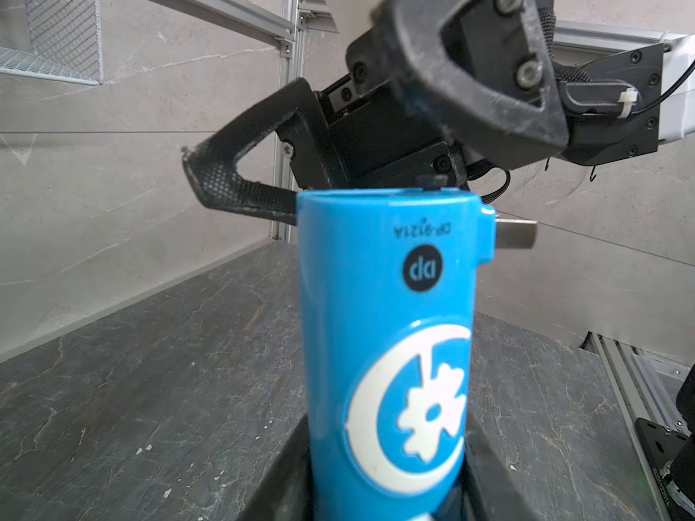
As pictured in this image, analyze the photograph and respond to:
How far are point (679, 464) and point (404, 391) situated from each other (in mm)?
488

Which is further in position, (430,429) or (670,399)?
(670,399)

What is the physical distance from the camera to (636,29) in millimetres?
451

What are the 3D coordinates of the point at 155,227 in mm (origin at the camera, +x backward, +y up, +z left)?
(-575, 52, 305)

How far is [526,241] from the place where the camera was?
0.099 meters

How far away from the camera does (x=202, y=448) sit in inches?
13.81

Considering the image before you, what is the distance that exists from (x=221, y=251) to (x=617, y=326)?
0.808 m

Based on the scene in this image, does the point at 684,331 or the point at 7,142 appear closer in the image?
the point at 7,142

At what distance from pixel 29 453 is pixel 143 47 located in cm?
45.5

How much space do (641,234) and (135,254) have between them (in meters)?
0.857

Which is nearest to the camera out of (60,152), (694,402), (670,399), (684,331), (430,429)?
(430,429)

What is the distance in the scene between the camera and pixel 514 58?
9.0 centimetres

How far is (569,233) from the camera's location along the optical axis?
587mm

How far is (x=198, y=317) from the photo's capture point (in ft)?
1.729

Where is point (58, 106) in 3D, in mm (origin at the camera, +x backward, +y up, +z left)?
(-424, 169, 333)

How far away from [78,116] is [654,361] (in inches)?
38.46

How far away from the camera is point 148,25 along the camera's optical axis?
0.474 meters

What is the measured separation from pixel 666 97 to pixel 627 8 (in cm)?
49.5

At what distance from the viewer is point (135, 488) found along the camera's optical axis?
0.315 meters

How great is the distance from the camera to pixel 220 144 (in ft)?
0.398

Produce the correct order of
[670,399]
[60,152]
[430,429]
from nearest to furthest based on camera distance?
[430,429]
[60,152]
[670,399]

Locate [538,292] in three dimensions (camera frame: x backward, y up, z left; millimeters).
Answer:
(-644, -61, -399)

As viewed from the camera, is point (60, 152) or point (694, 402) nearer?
point (694, 402)
